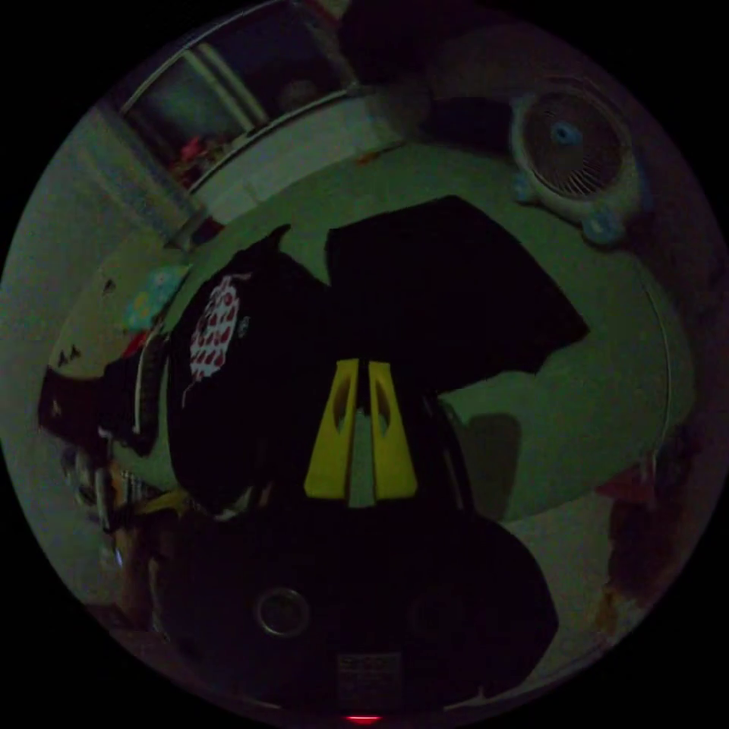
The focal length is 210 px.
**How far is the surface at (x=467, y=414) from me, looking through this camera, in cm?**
The surface at (x=467, y=414) sits about 25.8cm away.

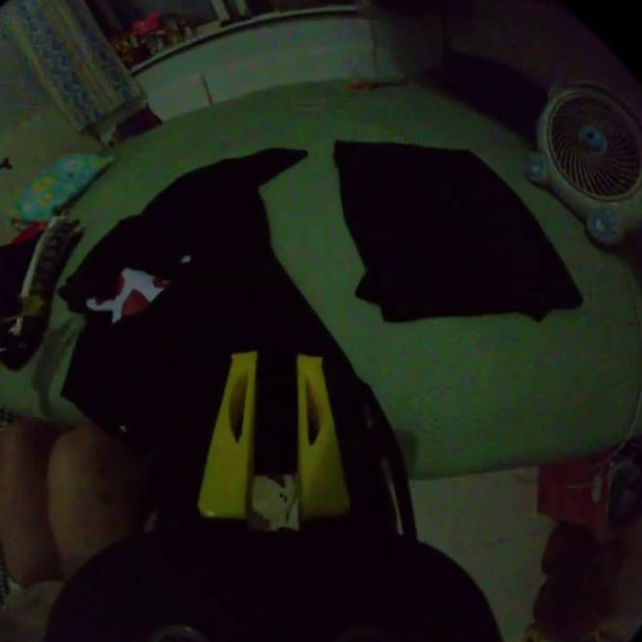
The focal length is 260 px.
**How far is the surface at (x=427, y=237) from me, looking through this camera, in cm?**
The surface at (x=427, y=237) sits about 36.5cm away.

